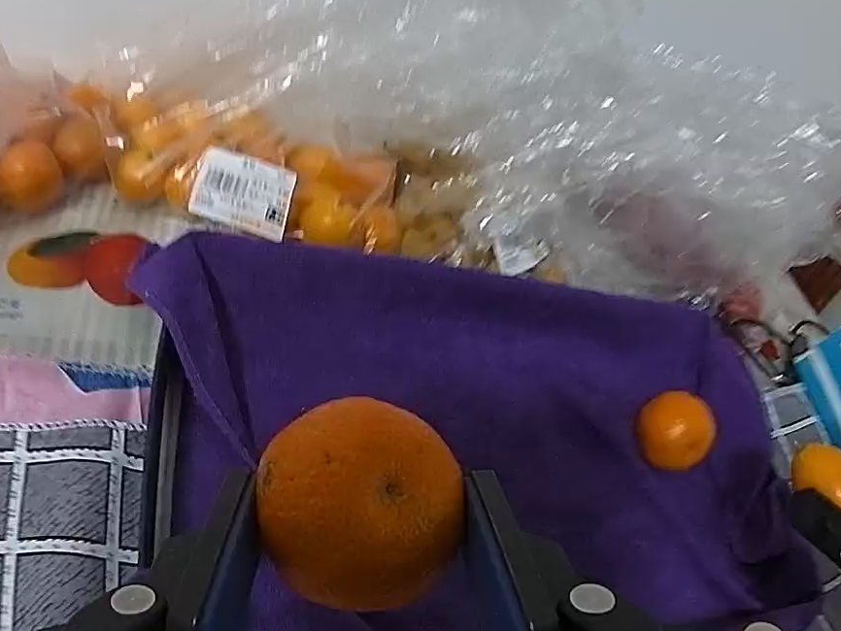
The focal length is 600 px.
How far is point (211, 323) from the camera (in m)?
0.244
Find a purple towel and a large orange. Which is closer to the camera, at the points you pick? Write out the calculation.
Purple towel: pixel (534, 381), depth ≈ 30.5 cm
Large orange: pixel (356, 485), depth ≈ 10.1 cm
Comparison: 10.1 < 30.5
Answer: large orange
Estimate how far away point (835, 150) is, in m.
0.215
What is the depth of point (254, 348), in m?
0.267
